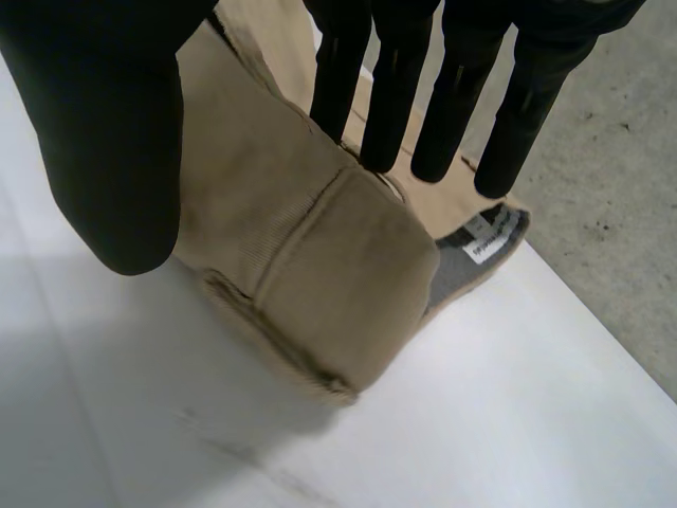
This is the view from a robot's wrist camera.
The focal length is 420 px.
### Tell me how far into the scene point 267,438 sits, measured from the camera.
That's 11.9 cm.

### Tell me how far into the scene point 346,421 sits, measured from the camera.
That's 14.1 cm.

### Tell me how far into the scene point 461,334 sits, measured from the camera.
That's 23.4 cm.

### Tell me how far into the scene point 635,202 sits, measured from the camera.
That's 47.5 cm.

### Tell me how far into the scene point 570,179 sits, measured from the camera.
That's 51.4 cm.

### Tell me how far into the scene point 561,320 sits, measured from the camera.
That's 38.1 cm.

